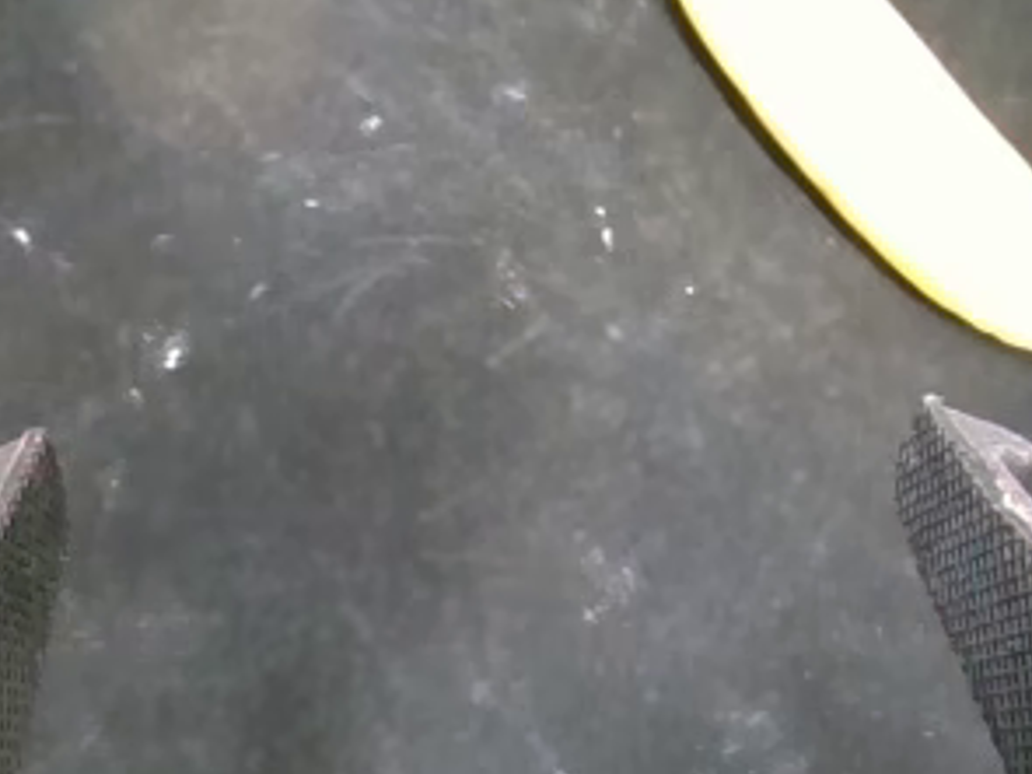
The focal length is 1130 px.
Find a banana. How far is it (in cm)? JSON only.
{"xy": [837, 75], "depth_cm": 25.5}
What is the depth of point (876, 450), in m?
0.256
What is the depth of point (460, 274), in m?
0.238
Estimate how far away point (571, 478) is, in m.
0.233
